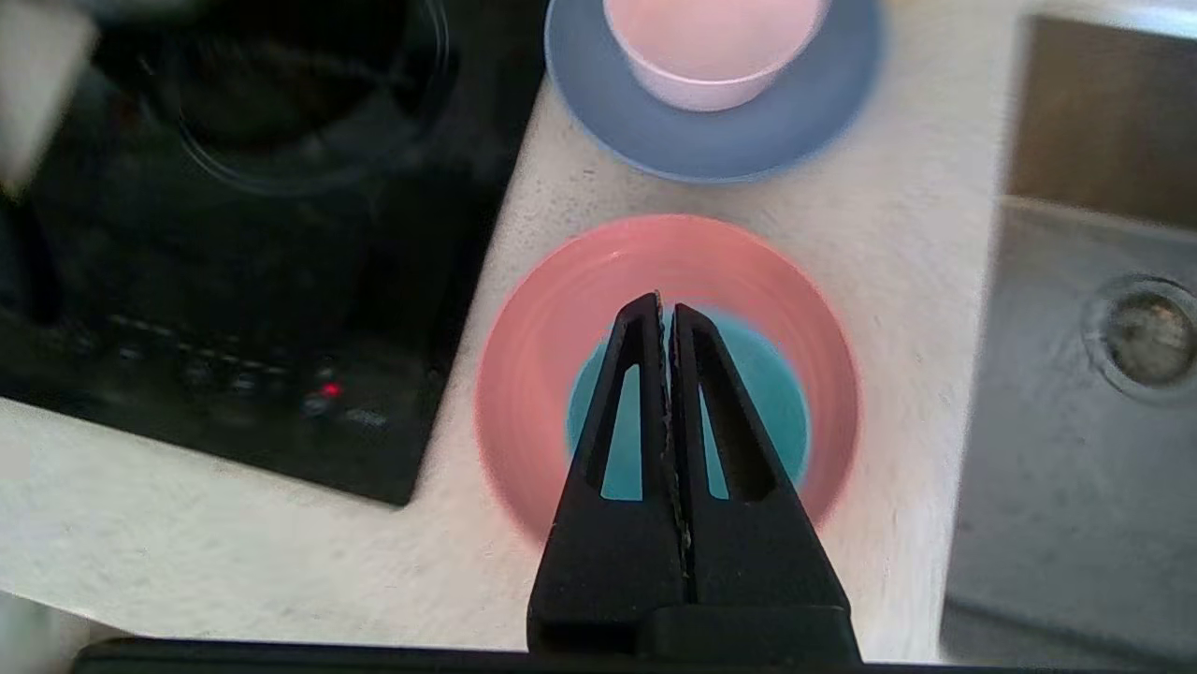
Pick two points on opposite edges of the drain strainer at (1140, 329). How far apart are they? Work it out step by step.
Physical span ≈ 10.9 cm
Opposite edges: (1140, 277), (1140, 398)
Span in pixels = 398 − 277 = 121 px
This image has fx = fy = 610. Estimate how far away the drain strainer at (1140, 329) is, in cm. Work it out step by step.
Depth = focal length × physical span ÷ span in pixels = 610 × 10.9 ÷ 121 = 55.0 cm
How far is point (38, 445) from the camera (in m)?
0.36
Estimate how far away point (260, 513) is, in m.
0.34
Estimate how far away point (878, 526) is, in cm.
31.9
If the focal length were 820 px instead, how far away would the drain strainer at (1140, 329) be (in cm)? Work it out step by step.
Depth = focal length × physical span ÷ span in pixels = 820 × 10.9 ÷ 121 = 73.9 cm
